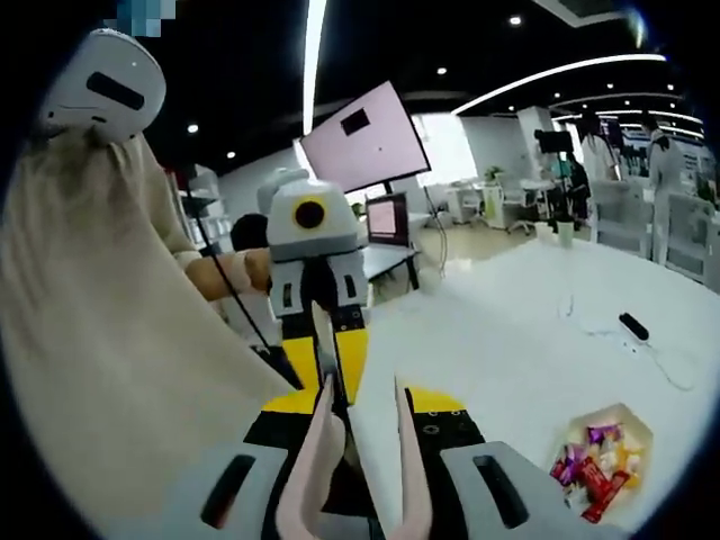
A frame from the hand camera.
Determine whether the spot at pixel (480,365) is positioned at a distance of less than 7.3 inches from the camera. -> Nope
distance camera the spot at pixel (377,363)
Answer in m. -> 0.564 metres
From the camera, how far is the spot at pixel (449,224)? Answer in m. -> 4.573 metres
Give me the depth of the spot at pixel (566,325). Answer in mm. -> 422 millimetres
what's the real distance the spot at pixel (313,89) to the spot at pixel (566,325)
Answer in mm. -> 2998 millimetres
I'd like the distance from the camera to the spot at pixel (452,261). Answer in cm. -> 291.8 centimetres
